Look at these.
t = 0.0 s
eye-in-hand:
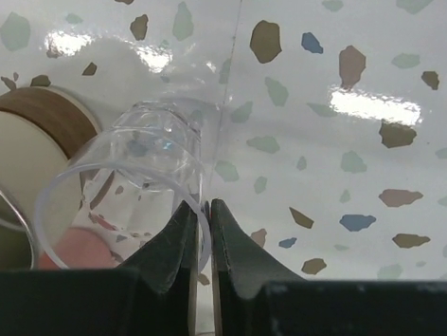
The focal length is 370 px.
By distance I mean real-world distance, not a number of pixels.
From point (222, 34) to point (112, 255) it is 168 mm.
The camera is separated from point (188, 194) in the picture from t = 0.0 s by 127 mm.
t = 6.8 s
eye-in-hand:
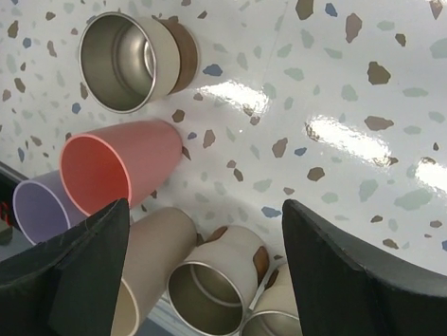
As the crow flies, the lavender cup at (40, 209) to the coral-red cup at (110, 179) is 98 mm.
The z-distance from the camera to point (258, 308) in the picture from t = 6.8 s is 310 mm.
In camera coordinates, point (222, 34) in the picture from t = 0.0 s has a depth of 173 mm.
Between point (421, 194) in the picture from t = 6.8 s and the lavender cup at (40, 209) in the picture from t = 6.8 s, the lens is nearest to point (421, 194) in the picture from t = 6.8 s.
